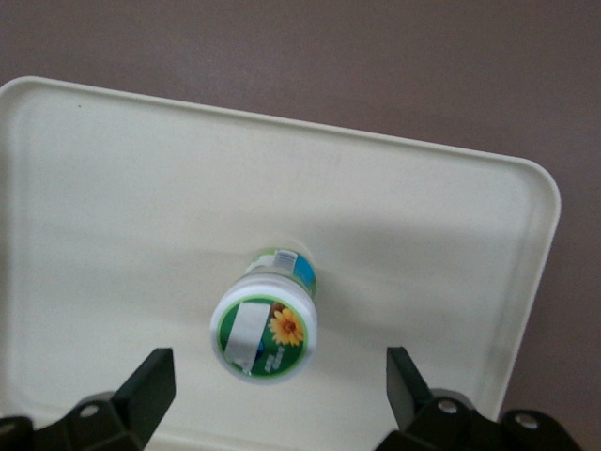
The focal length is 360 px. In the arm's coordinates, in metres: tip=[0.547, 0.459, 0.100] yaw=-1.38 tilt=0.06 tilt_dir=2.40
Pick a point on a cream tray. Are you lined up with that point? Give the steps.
Cream tray: pixel (114, 188)
Going straight down, the gripper lands at: (287, 327)
Offset right in the image ≈ -0.129 m
Offset up in the image ≈ 0.066 m
Image right, in the arm's axes = (cos(yaw), sin(yaw)) = (cos(-1.38), sin(-1.38)) = (0.190, -0.982)
Image up, in the arm's axes = (-sin(yaw), cos(yaw)) = (0.982, 0.190)
Move = offset right * image right + offset up * image up = -0.129 * (0.190, -0.982) + 0.066 * (0.982, 0.190) = (0.040, 0.139) m
New position = tip + move = (0.547, 0.459) + (0.040, 0.139) = (0.587, 0.598) m
Length of the move = sqrt(0.040^2 + 0.139^2) = 0.145 m
Lined up (within 0.02 m)? 0.145 >= 0.02, so no
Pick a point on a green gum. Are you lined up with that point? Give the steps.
Green gum: pixel (265, 324)
Going straight down, the gripper lands at: (287, 327)
Offset right in the image ≈ -0.011 m
Offset up in the image ≈ 0.002 m
Image right, in the arm's axes = (cos(yaw), sin(yaw)) = (cos(-1.38), sin(-1.38)) = (0.190, -0.982)
Image up, in the arm's axes = (-sin(yaw), cos(yaw)) = (0.982, 0.190)
Move = offset right * image right + offset up * image up = -0.011 * (0.190, -0.982) + 0.002 * (0.982, 0.190) = (0.000, 0.011) m
New position = tip + move = (0.547, 0.459) + (0.000, 0.011) = (0.547, 0.470) m
Length of the move = sqrt(0.000^2 + 0.011^2) = 0.011 m
Lined up (within 0.02 m)? 0.011 < 0.02, so yes
